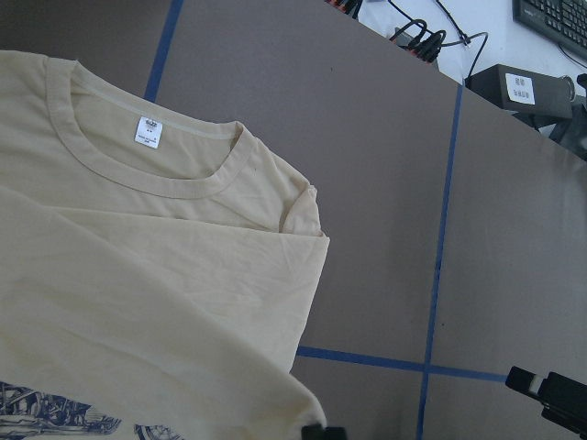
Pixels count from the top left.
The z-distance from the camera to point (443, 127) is 60 cm.
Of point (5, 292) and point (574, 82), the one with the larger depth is point (574, 82).
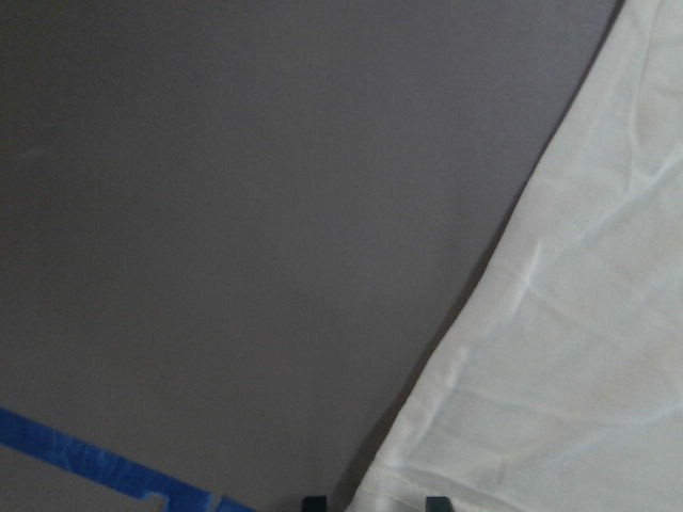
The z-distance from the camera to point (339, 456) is 16 cm.
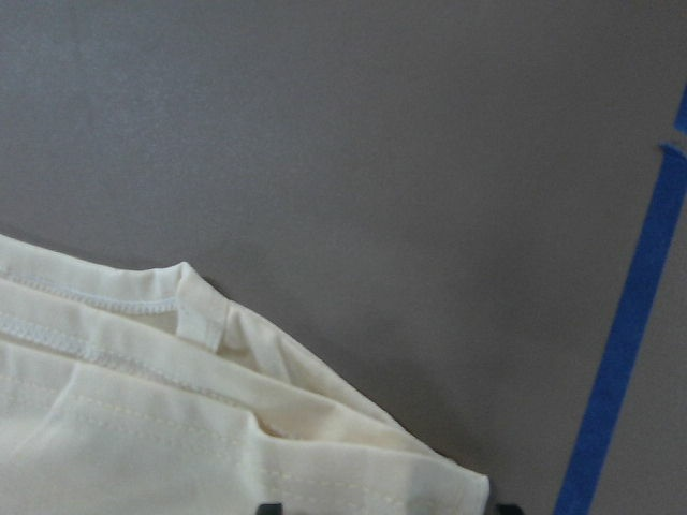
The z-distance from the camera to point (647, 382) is 16 cm.
